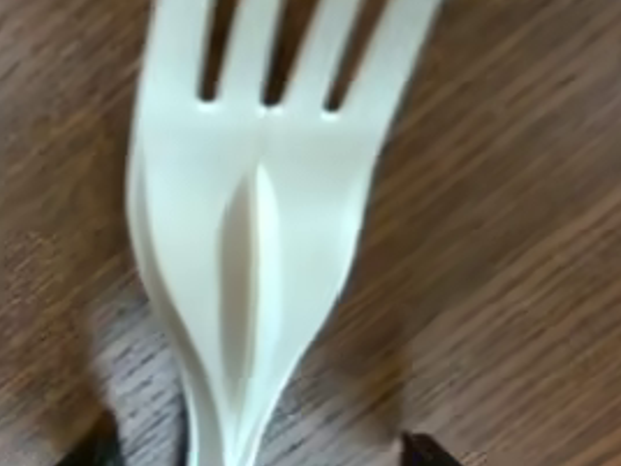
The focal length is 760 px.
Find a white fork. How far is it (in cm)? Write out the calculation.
Location: (246, 226)
Edges: (132, 132), (361, 215)
Span in pixels = √((361 - 132)² + (215 - 132)²) = 244 px
True span ≈ 2.6 cm
Distance from the camera = focal length × true span / span in pixels = 760 × 2.6 / 244 = 8.1 cm
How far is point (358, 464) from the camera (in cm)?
10.3
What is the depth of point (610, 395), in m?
0.106
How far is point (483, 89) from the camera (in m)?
0.083
